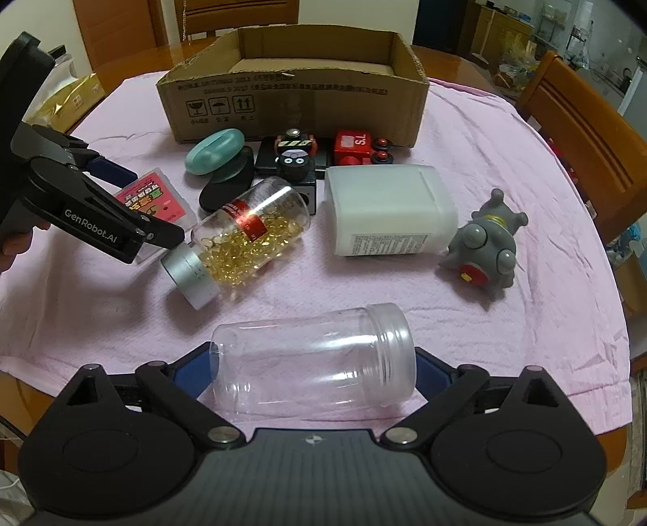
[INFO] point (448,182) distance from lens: 9.9 in
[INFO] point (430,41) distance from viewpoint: 101.6 in
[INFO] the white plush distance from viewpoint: Not visible
